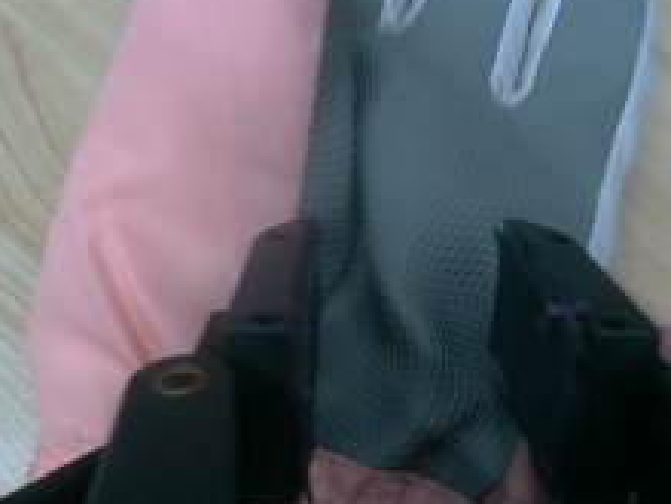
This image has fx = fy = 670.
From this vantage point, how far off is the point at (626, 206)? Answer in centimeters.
14.9 cm
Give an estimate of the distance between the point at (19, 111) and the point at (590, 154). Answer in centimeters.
13.0 cm
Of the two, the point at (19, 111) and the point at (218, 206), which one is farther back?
the point at (19, 111)
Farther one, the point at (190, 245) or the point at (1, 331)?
the point at (1, 331)
